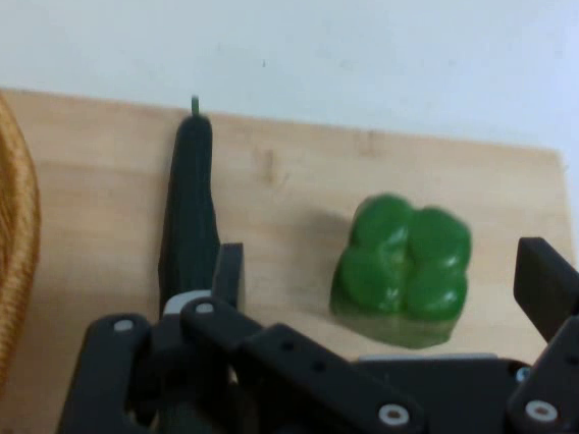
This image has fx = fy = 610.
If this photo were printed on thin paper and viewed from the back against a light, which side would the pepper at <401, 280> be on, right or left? left
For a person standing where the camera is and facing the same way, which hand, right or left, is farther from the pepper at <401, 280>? left
